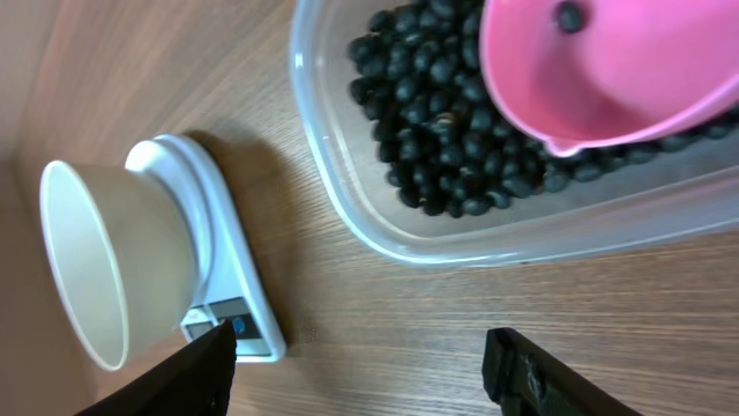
planar gripper move to the pink scoop @ (619, 82)	3 in to the right, 2 in up
fingertip-to-white scale @ (168, 157) distance	11 in
remaining fingertip advance to the pink scoop @ (619, 82)	2 in
